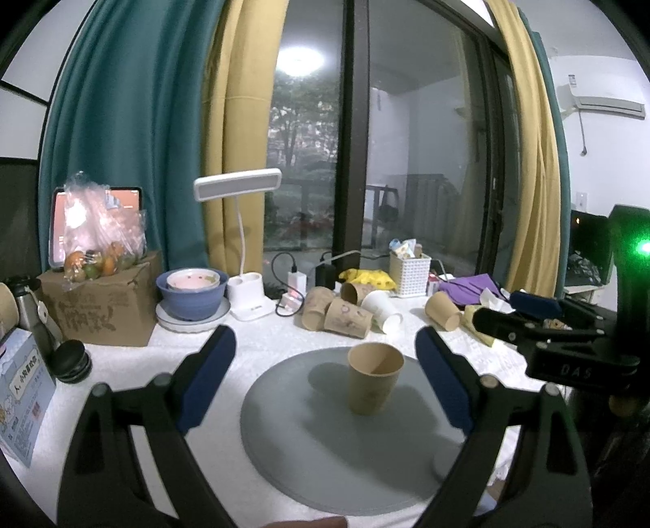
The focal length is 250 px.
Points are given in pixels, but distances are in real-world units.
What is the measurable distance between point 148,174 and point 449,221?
1.14 metres

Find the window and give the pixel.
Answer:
(406, 142)

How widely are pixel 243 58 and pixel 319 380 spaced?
25.48 inches

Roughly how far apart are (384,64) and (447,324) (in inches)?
34.10

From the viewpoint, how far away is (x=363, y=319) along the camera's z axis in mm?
470

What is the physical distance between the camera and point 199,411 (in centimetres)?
7.3

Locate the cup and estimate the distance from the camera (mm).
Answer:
(374, 382), 259 mm

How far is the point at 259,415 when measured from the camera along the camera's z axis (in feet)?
0.90

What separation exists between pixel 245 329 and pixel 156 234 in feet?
1.06

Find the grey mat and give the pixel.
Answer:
(284, 447)

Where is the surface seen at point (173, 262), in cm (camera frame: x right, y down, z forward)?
(-37.1, 0.0, 53.8)

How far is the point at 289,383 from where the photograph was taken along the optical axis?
1.132ft

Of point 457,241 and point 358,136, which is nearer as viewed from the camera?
point 358,136

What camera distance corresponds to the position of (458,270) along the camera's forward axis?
1.16 m

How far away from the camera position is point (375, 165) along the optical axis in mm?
767

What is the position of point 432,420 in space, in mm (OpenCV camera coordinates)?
(150, 216, 265)

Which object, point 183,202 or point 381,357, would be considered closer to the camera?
point 381,357

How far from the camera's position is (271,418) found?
0.27m

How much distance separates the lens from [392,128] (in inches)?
29.73

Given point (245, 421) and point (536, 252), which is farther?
point (536, 252)
